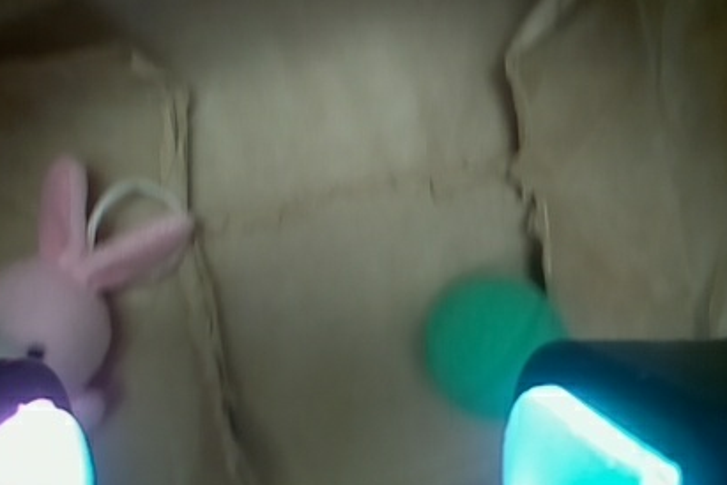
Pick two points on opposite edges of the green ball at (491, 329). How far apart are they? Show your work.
Real span ≈ 3.8 cm
Edge pixels: (444, 395), (526, 282)
Apparent span = sqrt((526 - 444)^2 + (395 - 282)^2) = 140 px
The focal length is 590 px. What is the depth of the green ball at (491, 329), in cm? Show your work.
Distance = focal length * real span / apparent span = 590 * 3.8 / 140 = 16.0 cm
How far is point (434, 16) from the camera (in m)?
0.174
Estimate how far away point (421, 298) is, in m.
0.178
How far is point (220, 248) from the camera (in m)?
0.175
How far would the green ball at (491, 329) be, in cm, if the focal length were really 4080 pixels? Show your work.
Distance = focal length * real span / apparent span = 4080 * 3.8 / 140 = 110.7 cm
